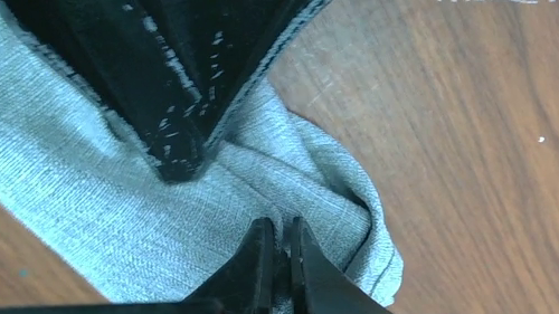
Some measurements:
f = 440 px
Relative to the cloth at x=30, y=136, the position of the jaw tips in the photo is lower.
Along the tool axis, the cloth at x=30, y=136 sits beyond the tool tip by 0.008 m.
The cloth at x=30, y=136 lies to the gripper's left.
